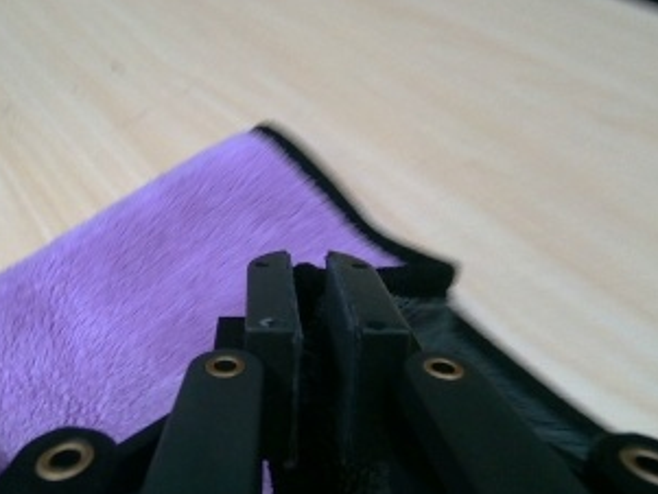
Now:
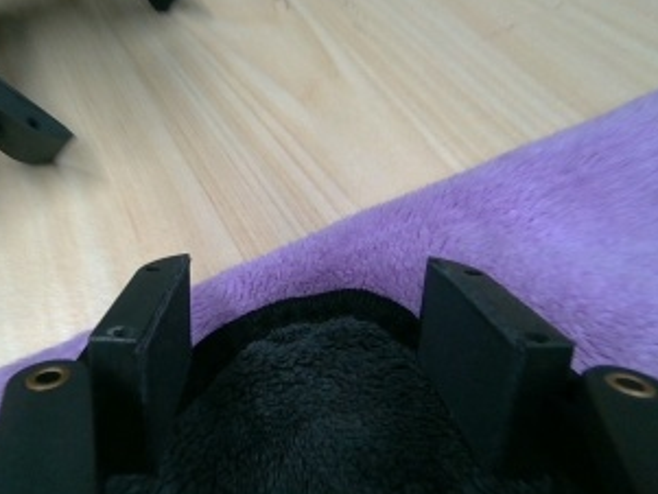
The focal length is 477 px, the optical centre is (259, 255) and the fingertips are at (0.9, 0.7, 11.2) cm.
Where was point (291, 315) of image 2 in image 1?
out of view
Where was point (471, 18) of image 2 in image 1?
[111, 110]
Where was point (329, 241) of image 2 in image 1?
out of view
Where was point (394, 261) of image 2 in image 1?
out of view
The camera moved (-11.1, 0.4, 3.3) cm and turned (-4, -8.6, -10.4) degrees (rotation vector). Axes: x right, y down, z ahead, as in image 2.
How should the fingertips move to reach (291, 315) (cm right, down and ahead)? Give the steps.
Same point in image 1: out of view, so can't triangulate
Estimated depth ≈ 11.0 cm
Right of the camera = (x - centre x) * depth / focal length = (291 - 259) * 11.0 / 477 = 0.7 cm
Down from the camera = (y - centre y) * depth / focal length = (315 - 255) * 11.0 / 477 = 1.4 cm
From the fingertips = (right, down, depth) - fingertips = (0.7, 1.4, 11.0) - (0.9, 0.7, 11.2) = (-0.2, 0.7, -0.2) cm
Between the fingers? yes
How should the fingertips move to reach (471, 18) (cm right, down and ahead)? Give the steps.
Same point in image 1: (111, 110)
Lens distortion: small
Without the rotation = (111, 110) rotated by (4, 8.6, 10.4) degrees = (215, 60)
Parallax in x = 215 - 471 = -256 px
Pixels from centre = 215 - 259 = -44 px
Depth = (focal length * move right - pixels from centre * move ahead) / parallax = (477 * (-11.1) - (-44) * 3.3) / (-256) = (-5294.7 - (-145.2)) / (-256) = -5149.5 / (-256) = 20.1 cm
Right of the camera = (x - centre x) * depth / focal length = (471 - 259) * 20.1 / 477 = 8.9 cm
Down from the camera = (y - centre y) * depth / focal length = (18 - 255) * 20.1 / 477 = -10.0 cm
From the fingertips = (right, down, depth) - fingertips = (8.9, -10.0, 20.1) - (0.9, 0.7, 11.2) = (8.0, -10.7, 8.9) cm
Between the fingers? no
